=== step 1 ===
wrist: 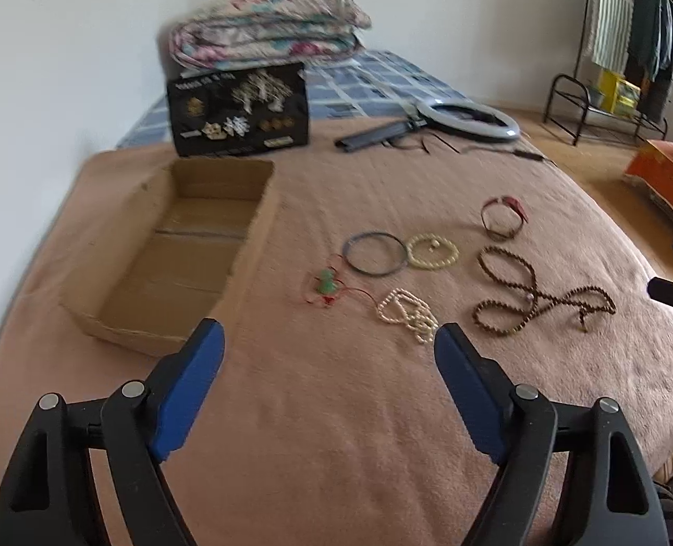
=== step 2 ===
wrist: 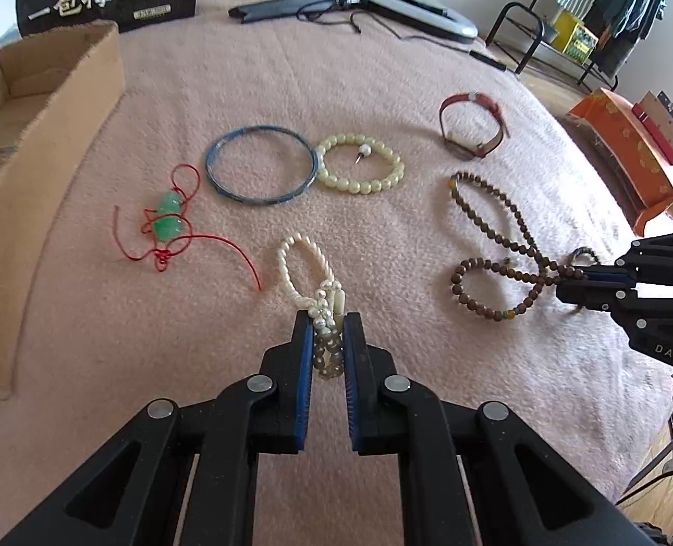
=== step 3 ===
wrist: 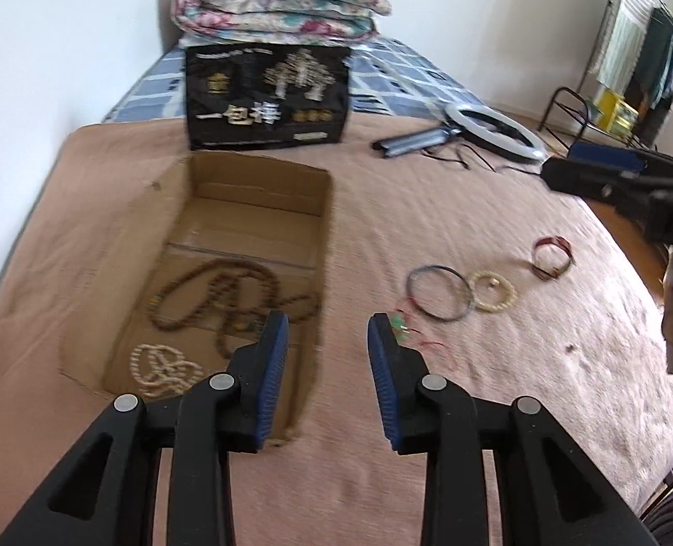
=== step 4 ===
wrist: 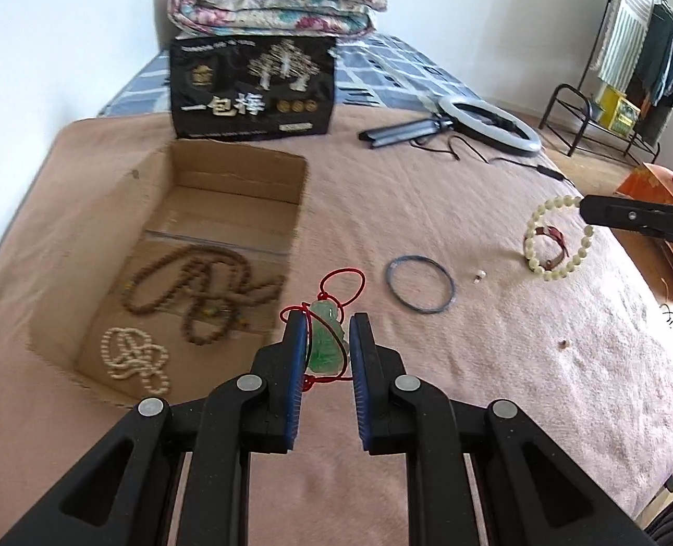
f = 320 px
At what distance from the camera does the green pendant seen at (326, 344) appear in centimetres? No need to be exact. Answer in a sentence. The green pendant seen at (326, 344) appears at a camera distance of 13 centimeters.
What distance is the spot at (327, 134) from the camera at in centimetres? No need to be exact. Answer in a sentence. Measured from the camera, the spot at (327, 134) is 46 centimeters away.
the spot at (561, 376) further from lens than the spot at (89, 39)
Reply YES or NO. NO
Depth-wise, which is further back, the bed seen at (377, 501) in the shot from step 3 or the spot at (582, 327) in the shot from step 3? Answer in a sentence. As for the bed seen at (377, 501) in the shot from step 3 and the spot at (582, 327) in the shot from step 3, the farther away is the spot at (582, 327) in the shot from step 3.
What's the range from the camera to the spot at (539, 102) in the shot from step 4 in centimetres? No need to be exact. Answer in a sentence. Seen from the camera, the spot at (539, 102) in the shot from step 4 lies at a depth of 167 centimeters.
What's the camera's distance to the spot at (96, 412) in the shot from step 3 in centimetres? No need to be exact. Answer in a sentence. The range from the camera to the spot at (96, 412) in the shot from step 3 is 18 centimeters.
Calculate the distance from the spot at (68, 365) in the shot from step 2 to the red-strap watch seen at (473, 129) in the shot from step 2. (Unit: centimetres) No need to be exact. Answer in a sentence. The spot at (68, 365) in the shot from step 2 and the red-strap watch seen at (473, 129) in the shot from step 2 sit about 36 centimeters from each other.
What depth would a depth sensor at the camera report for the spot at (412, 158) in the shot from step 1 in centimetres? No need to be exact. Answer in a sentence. The camera sees the spot at (412, 158) in the shot from step 1 at a depth of 51 centimeters.
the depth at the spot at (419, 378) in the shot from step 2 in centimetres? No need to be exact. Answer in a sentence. From the lens, the spot at (419, 378) in the shot from step 2 is about 15 centimeters away.
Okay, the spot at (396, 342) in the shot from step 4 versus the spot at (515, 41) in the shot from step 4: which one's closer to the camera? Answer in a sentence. Checking the spot at (396, 342) in the shot from step 4 against the spot at (515, 41) in the shot from step 4, the one with less depth is the spot at (396, 342) in the shot from step 4.
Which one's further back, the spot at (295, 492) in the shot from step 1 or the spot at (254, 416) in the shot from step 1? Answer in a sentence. Comparing how far the spot at (295, 492) in the shot from step 1 and the spot at (254, 416) in the shot from step 1 are from the camera, the farther is the spot at (254, 416) in the shot from step 1.
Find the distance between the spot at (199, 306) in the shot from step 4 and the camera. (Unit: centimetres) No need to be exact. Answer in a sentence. The spot at (199, 306) in the shot from step 4 lies at roughly 25 centimeters from the camera.
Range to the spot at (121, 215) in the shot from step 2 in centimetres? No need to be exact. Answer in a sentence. The distance between the lens and the spot at (121, 215) in the shot from step 2 is 15 centimeters.
